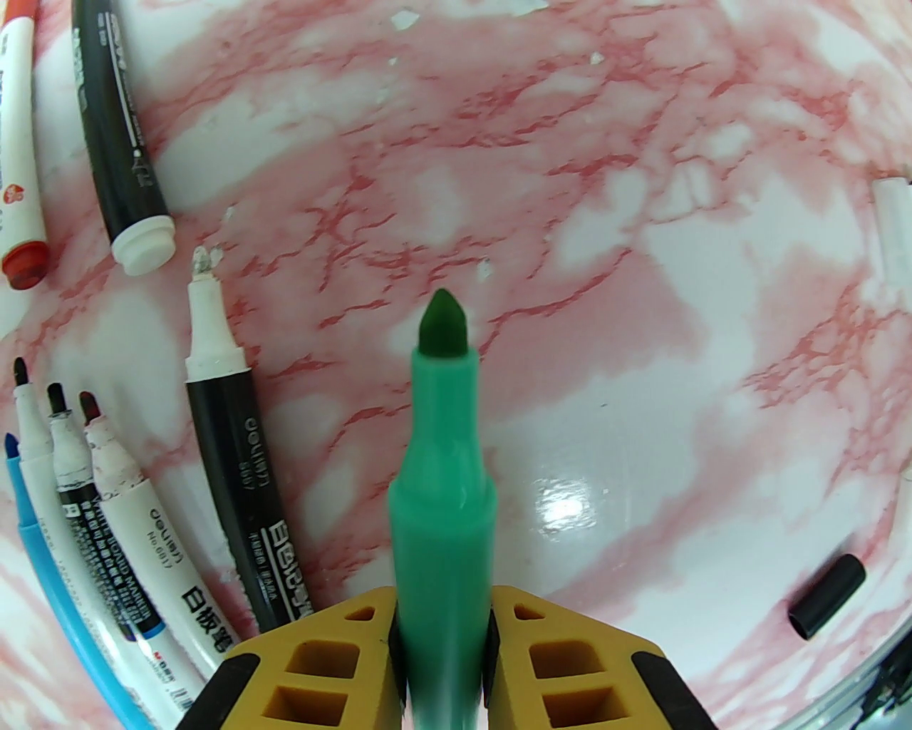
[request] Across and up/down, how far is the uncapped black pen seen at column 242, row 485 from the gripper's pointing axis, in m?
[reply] 0.034 left, then 0.022 up
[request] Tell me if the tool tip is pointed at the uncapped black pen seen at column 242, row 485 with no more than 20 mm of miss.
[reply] no
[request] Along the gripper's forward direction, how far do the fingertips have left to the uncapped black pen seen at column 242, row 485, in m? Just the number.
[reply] 0.008
